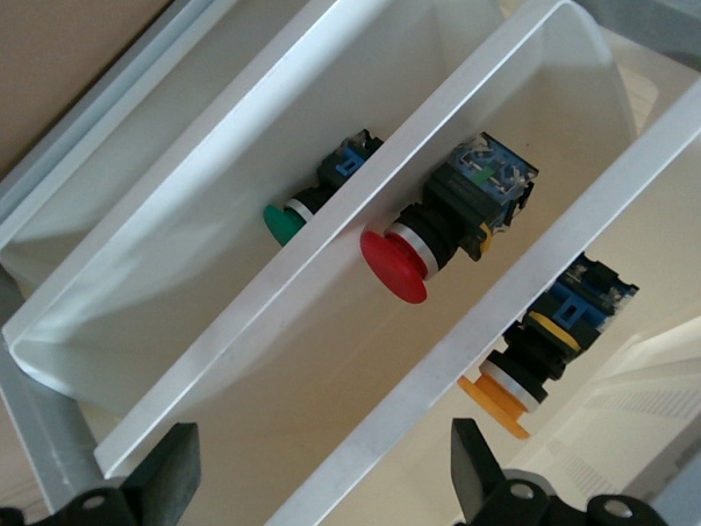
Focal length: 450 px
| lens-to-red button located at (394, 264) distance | 19.2 centimetres |
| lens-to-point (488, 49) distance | 17.1 centimetres |
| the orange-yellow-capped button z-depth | 18.5 centimetres |
